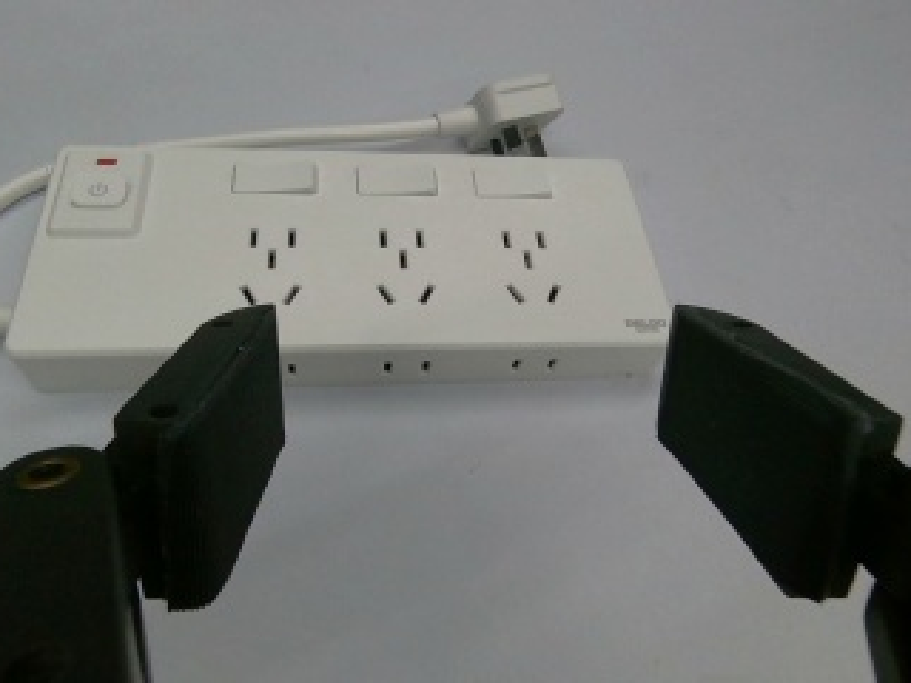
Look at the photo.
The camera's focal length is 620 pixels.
physical length of the power strip: 8 inches.
sensor-to-plug distance: 10 inches.
true distance the power strip near column 448, row 266 to the plug near column 516, row 103: 3 inches.
